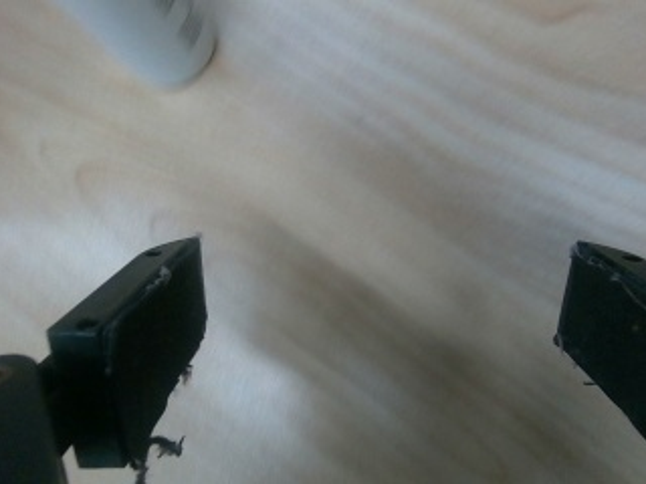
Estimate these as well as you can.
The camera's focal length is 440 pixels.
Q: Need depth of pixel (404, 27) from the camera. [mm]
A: About 134 millimeters
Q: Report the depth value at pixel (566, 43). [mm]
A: About 129 millimeters
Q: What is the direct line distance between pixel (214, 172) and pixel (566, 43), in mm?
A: About 114 millimeters
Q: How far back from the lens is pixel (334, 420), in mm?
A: About 124 millimeters
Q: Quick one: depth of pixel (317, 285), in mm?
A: About 129 millimeters
